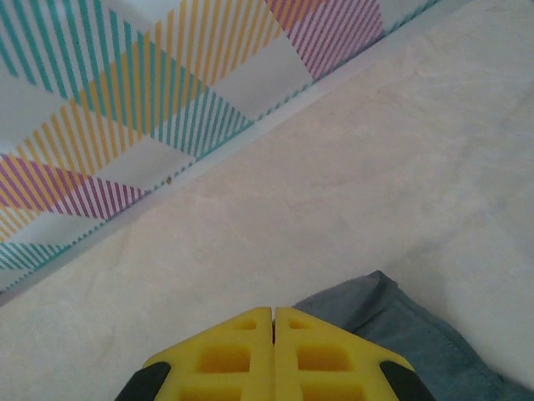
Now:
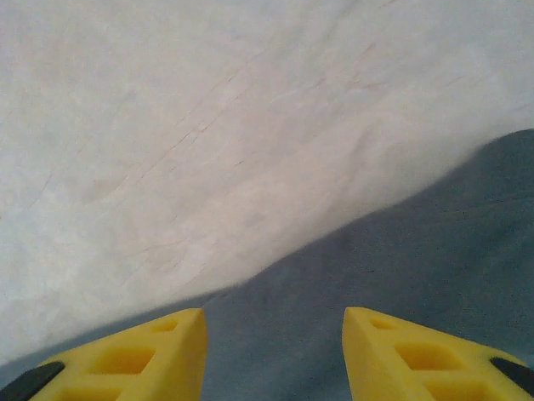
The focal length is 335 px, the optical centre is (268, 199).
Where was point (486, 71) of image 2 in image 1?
[458, 315]
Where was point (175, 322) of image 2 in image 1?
on the gripper
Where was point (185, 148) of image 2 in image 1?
hidden
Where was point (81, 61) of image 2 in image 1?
[228, 255]
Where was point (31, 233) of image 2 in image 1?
hidden
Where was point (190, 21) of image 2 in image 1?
[302, 252]
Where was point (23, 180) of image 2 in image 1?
[172, 316]
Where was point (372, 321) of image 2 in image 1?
on the gripper
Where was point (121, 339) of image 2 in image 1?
on the gripper
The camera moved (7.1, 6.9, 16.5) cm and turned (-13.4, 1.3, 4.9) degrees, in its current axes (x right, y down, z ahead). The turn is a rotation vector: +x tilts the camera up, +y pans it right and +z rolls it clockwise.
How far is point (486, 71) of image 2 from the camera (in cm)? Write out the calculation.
Match in image 1: (458, 315)
Lens distortion: small
Corrected for the turn = (458, 315) rotated by (13.4, -1.3, -4.9) degrees = (445, 217)
Disparity in y = 217 − 71 = 146 px
Pixels from centre = 217 − 199 = 18 px
Depth = (focal length × move down − pixels from centre × move ahead) / disparity = (335 × 6.9 − 18 × 16.5) / 146 = (2311.5 − 297) / 146 = 2014.5 / 146 = 13.8 cm
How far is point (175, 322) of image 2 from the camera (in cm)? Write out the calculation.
Match in image 1: it moves with the camera, so can't triangulate
Estimated depth ≈ 8.2 cm
